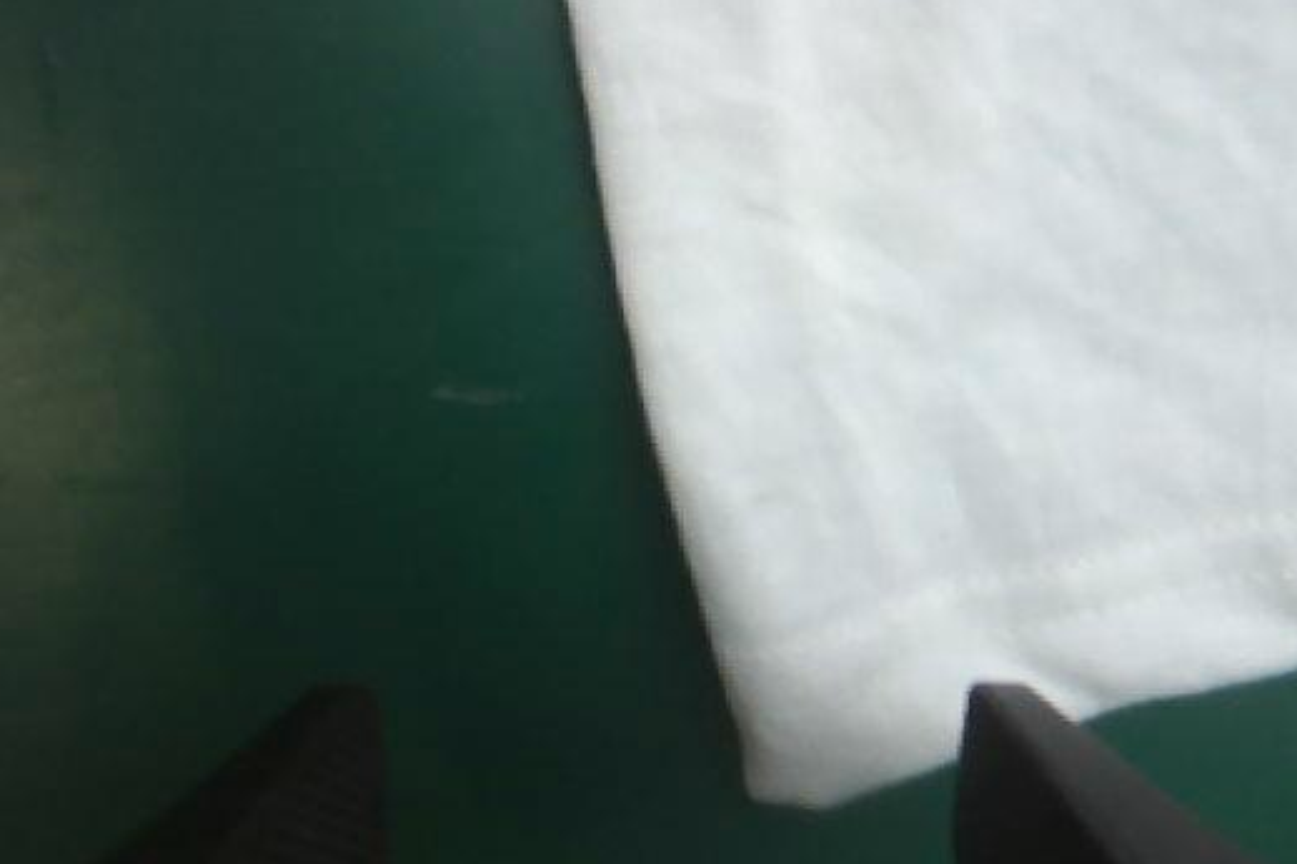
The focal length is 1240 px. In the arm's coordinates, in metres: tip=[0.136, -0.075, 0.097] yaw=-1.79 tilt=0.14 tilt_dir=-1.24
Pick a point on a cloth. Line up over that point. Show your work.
Cloth: pixel (1047, 231)
Spot straight below the gripper: (658, 662)
Offset right in the image ≈ 0.044 m
Offset up in the image ≈ 0.048 m
Image right, in the arm's axes = (cos(yaw), sin(yaw)) = (cos(-1.79), sin(-1.79)) = (-0.217, -0.976)
Image up, in the arm's axes = (-sin(yaw), cos(yaw)) = (0.976, -0.217)
Move = offset right × image right + offset up × image up = 0.044 × (-0.217, -0.976) + 0.048 × (0.976, -0.217) = (0.037, -0.053) m
New position = tip + move = (0.136, -0.075) + (0.037, -0.053) = (0.173, -0.128) m
Distance to move = √(0.037² + (-0.053)²) = 0.065 m
Lined up before the move (within 0.02 m)? 0.065 ≥ 0.02, so no
